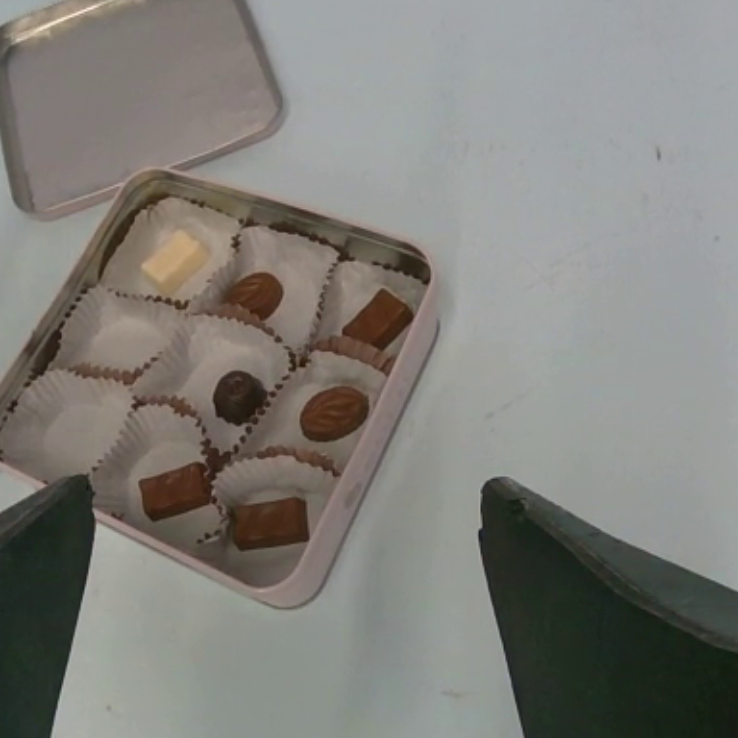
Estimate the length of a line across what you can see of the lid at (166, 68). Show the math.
Actual span ~ 18.8 cm
Opposite edges: (1, 132), (257, 33)
Span in pixels = sqrt((257 - 1)**2 + (132 - 33)**2) = 274 px
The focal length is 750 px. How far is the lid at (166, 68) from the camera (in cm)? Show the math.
Depth = focal length * actual span / span in pixels = 750 * 18.8 / 274 = 51.5 cm
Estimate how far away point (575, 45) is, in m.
0.451
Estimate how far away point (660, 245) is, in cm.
39.3
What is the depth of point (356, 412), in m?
0.368
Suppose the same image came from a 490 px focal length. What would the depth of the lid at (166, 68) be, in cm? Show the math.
Depth = focal length * actual span / span in pixels = 490 * 18.8 / 274 = 33.6 cm
